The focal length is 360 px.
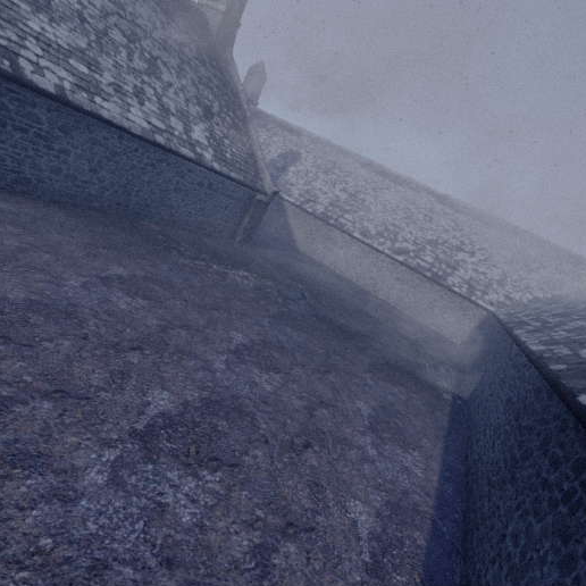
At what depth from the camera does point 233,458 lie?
195 inches

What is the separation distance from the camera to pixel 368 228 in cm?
2660

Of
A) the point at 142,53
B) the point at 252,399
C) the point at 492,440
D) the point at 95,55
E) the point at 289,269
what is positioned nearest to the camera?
the point at 252,399

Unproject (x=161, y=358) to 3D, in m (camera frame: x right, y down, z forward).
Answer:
(-2.27, 1.15, 6.37)

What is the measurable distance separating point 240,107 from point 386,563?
20.1 metres

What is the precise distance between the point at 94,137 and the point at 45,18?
115 inches

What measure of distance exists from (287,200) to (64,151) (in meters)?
19.0

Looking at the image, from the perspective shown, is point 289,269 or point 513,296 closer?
point 289,269

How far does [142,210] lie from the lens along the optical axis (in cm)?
1383

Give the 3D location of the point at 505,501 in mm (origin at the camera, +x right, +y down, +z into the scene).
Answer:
(3016, 2948, 4893)

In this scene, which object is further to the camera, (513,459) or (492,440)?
(492,440)

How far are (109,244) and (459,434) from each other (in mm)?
10791

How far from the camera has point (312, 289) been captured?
17.5 metres

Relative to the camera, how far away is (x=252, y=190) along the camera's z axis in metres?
18.3

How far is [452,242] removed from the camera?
2603cm

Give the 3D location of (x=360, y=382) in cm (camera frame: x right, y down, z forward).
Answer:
(183, 240, 956)

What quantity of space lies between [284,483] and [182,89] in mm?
15316

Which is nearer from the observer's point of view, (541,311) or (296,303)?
(296,303)

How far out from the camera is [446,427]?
945cm

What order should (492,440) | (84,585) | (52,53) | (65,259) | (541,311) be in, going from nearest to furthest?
(84,585) → (492,440) → (65,259) → (52,53) → (541,311)

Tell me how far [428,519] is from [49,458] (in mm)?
5403

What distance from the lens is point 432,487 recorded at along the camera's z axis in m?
6.49

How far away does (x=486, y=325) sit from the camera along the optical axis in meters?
21.8
